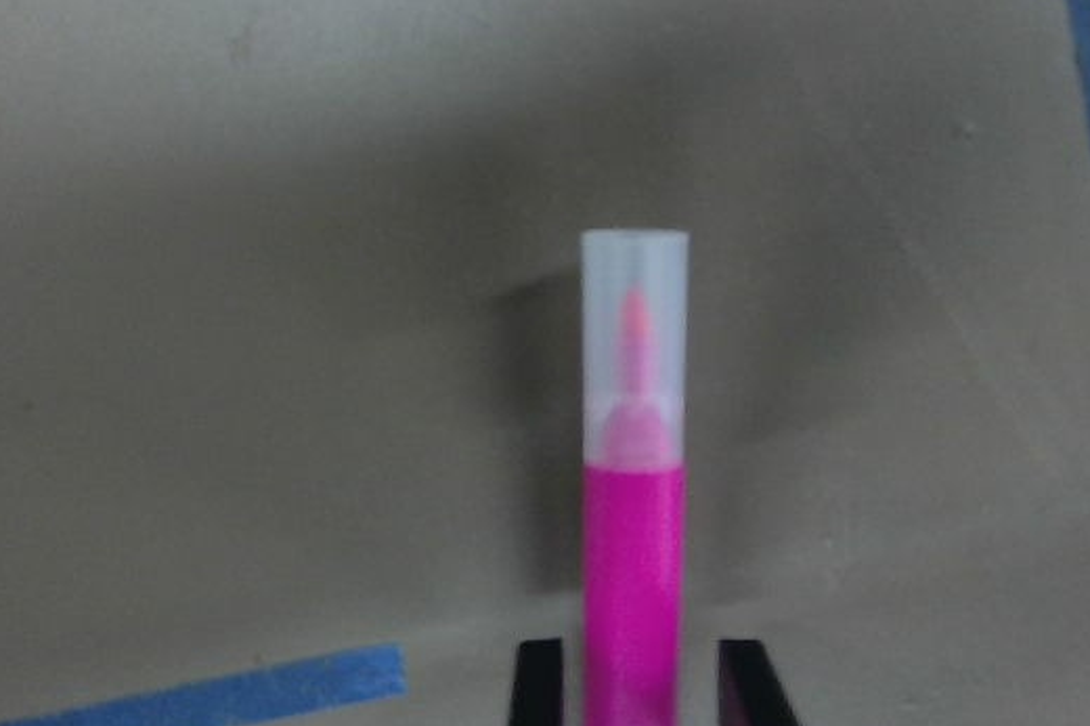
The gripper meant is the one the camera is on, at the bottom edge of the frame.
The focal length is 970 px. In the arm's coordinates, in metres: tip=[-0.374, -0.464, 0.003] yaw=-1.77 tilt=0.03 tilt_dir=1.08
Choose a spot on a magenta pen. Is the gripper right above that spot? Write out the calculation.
Magenta pen: at (631, 267)
Where the gripper would land: (640, 699)
Gap right in the picture: about 0.000 m
Gap up in the picture: about 0.070 m
Picture right, in the arm's axes = (cos(yaw), sin(yaw)) = (cos(-1.77), sin(-1.77)) = (-0.198, -0.980)
Picture up, in the arm's axes = (-sin(yaw), cos(yaw)) = (0.980, -0.198)
Move = gap right * picture right + gap up * picture up = 0.000 * (-0.198, -0.980) + 0.070 * (0.980, -0.198) = (0.069, -0.014) m
Goal = tip + move = (-0.374, -0.464) + (0.069, -0.014) = (-0.305, -0.478) m
Length of the move = sqrt(0.069^2 + (-0.014)^2) = 0.070 m
Lined up (within 0.02 m)? 0.070 >= 0.02, so no
